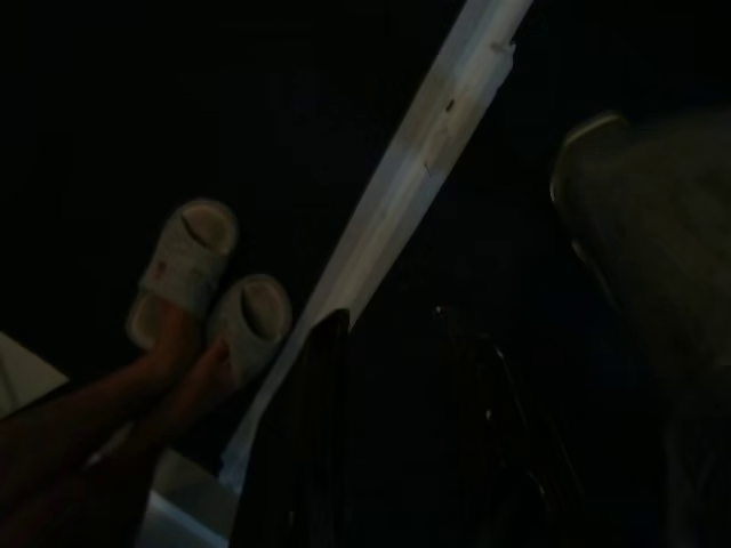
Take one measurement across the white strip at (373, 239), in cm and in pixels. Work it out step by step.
True span ≈ 7.1 cm
Edge pixels: (347, 226), (398, 253)
Apparent span = sqrt((398 - 347)^2 + (253 - 226)^2) = 58 px
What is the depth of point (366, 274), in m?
0.58
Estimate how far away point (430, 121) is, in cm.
51.2
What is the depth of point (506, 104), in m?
0.48
